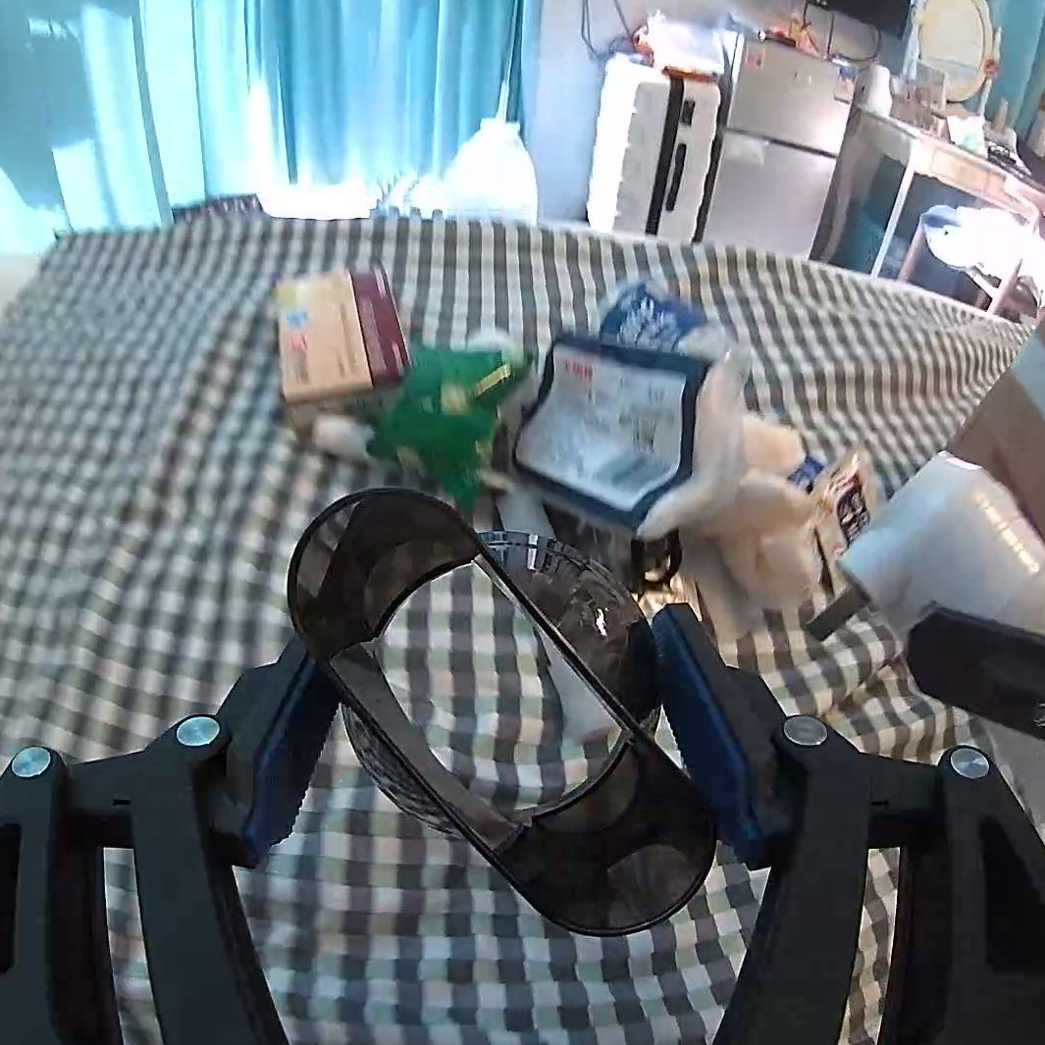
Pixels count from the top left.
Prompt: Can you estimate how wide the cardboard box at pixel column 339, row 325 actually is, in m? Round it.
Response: 0.07m.

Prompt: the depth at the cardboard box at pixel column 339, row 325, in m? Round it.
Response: 0.35m.

